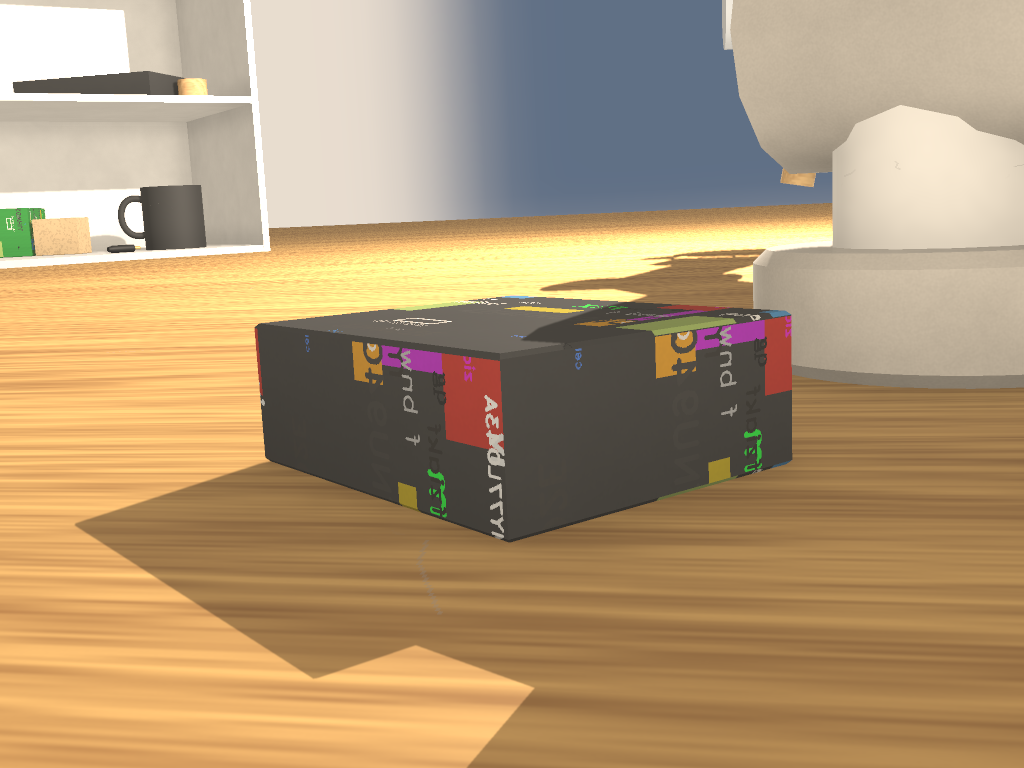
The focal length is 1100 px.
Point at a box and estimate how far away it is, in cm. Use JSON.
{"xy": [528, 404], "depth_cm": 17.0}
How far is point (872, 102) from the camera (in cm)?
30.0
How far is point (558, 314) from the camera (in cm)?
22.0
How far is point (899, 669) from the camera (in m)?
0.120
